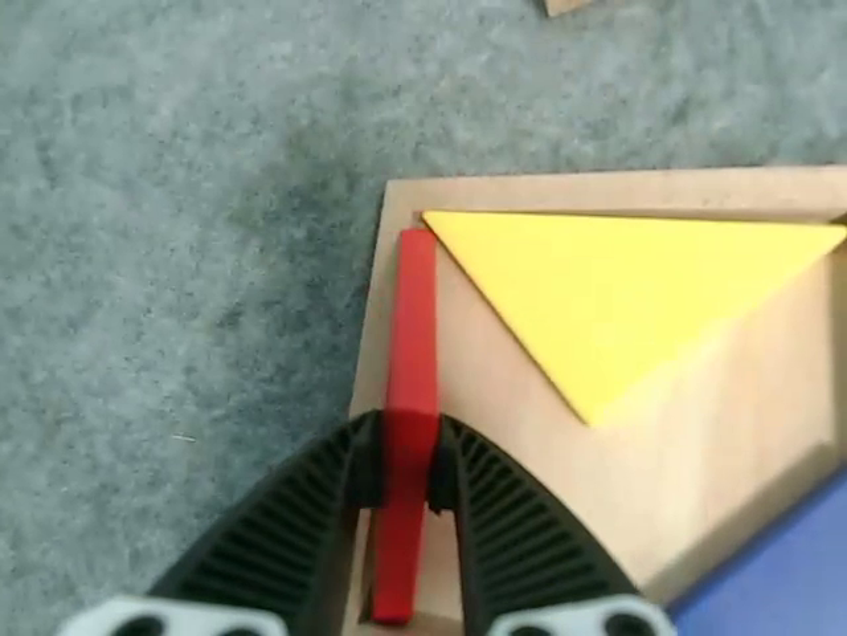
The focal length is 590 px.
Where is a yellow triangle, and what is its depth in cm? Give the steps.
Pixel: (604, 297)
Edge pixels: (628, 390), (634, 219)
Span in pixels = √((634 − 628)² + (390 − 219)²) = 171 px
Physical span ≈ 4.1 cm
Distance = focal length × physical span ÷ span in pixels = 590 × 4.1 ÷ 171 = 14.1 cm
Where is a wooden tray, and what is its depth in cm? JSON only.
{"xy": [671, 486], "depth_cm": 13.3}
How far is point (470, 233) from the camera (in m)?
0.154
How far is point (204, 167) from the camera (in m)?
0.197
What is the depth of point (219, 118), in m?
0.201
